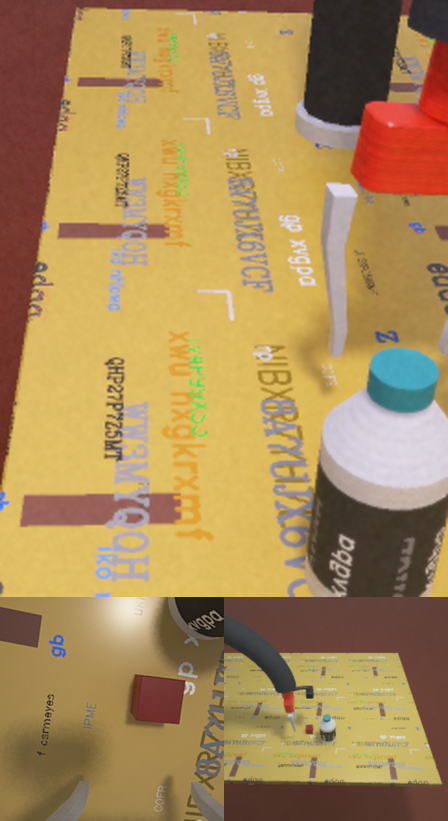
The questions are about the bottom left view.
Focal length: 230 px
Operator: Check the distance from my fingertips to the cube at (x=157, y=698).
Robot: About 5.9 cm.
